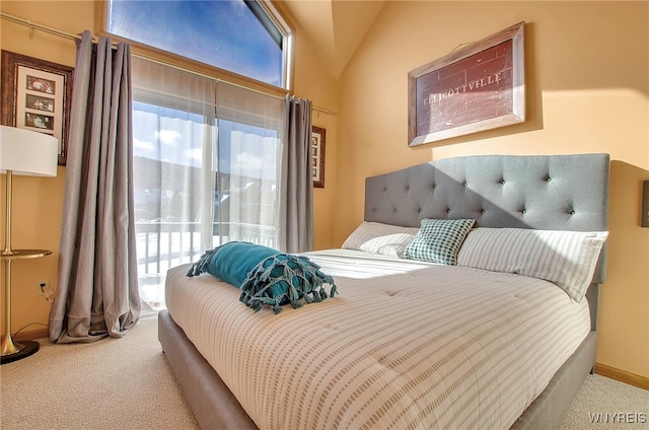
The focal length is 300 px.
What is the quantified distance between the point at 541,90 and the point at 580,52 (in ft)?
0.88

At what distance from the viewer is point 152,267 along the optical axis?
2467mm

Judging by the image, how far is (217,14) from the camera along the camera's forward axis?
293cm

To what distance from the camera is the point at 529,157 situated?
2002 millimetres

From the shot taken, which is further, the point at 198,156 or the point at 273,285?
the point at 198,156

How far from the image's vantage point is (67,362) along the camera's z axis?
175 centimetres

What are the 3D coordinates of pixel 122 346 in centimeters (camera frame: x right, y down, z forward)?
(-133, 86, 197)

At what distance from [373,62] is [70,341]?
355 centimetres

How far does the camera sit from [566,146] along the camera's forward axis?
1.90m

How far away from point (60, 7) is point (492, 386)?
10.7 ft

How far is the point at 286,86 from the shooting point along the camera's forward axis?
327 centimetres

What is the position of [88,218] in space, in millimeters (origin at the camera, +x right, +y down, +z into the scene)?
(-1617, 24, 2057)

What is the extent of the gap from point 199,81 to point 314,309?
8.14ft

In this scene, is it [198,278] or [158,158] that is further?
[158,158]

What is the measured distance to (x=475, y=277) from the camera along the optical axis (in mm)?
1519

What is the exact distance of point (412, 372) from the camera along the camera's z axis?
0.64m

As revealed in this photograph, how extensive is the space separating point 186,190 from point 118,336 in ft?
3.89

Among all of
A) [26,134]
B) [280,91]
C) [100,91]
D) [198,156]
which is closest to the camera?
[26,134]

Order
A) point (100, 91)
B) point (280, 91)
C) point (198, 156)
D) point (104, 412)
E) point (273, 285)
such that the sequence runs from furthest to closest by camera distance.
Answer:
point (280, 91), point (198, 156), point (100, 91), point (104, 412), point (273, 285)

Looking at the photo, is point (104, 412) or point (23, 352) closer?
point (104, 412)

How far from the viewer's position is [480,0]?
2.32 meters

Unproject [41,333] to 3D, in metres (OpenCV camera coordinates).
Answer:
(-1.97, 0.82, 2.09)

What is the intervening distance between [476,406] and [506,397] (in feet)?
0.58
